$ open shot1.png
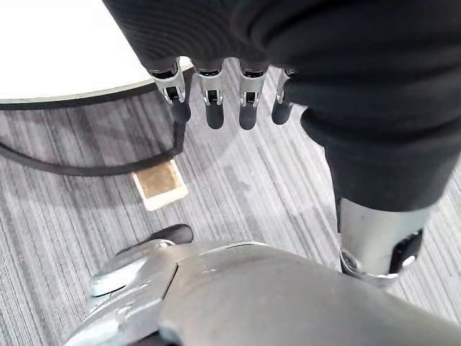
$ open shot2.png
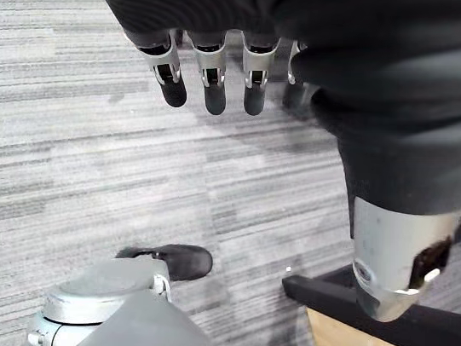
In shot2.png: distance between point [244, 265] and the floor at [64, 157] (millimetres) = 486
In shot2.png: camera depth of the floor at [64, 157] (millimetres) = 600
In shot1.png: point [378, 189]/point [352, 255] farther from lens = point [352, 255]
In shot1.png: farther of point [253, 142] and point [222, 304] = point [253, 142]
